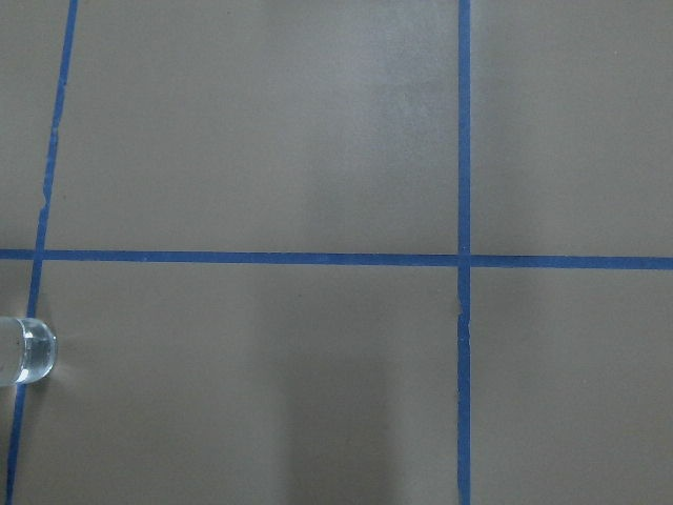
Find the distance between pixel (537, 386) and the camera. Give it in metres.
0.39m
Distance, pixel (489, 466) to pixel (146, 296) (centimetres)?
33cm
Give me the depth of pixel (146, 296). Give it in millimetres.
448mm
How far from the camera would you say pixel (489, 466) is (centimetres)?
38cm
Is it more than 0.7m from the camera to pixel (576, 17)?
no
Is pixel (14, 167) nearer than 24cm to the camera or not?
no
